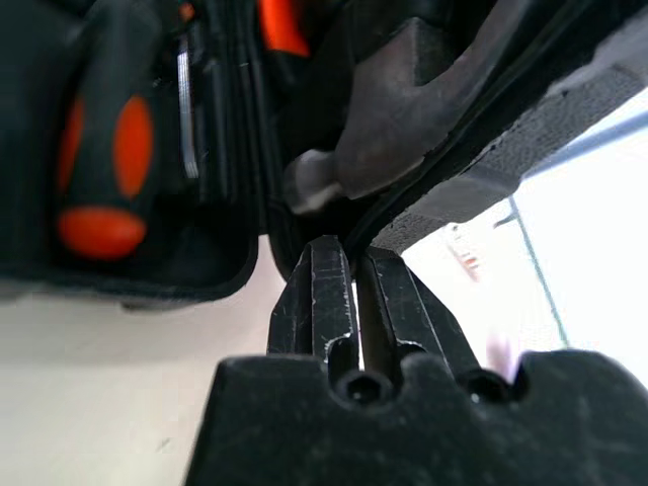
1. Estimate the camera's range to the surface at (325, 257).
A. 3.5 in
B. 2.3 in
A.
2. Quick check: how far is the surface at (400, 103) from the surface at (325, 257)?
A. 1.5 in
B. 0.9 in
A.
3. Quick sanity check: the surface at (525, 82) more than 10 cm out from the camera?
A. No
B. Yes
A.
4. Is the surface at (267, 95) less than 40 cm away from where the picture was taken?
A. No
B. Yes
B.
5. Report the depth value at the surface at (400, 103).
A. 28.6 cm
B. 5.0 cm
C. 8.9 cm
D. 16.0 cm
C.
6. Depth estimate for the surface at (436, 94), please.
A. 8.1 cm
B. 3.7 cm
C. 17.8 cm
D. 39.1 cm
A.
